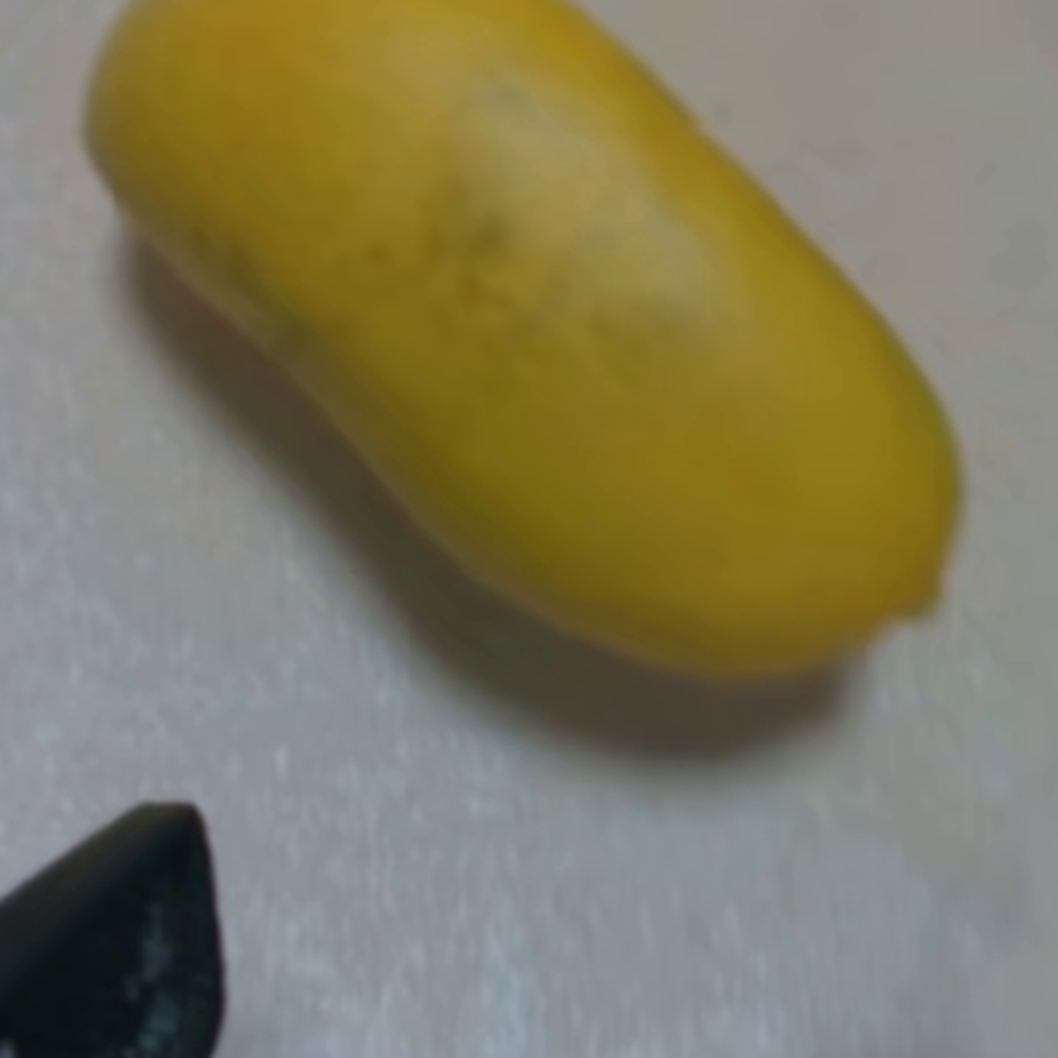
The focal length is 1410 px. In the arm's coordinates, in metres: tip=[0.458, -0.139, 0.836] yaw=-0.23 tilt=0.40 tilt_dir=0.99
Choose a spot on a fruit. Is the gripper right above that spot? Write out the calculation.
Fruit: at (584, 348)
Spot straight below the gripper: (616, 723)
Error right in the picture ≈ -0.010 m
Error up in the picture ≈ 0.050 m
Picture right, in the arm's axes = (cos(yaw), sin(yaw)) = (cos(-0.23), sin(-0.23)) = (0.974, -0.228)
Picture up, in the arm's axes = (-sin(yaw), cos(yaw)) = (0.228, 0.974)
Move = error right · picture right + error up · picture up = -0.010 · (0.974, -0.228) + 0.050 · (0.228, 0.974) = (0.002, 0.051) m
Target = tip + move = (0.458, -0.139) + (0.002, 0.051) = (0.460, -0.088) m
Length of the move = √(0.002² + 0.051²) = 0.051 m
Lined up (within 0.02 m)? 0.051 ≥ 0.02, so no
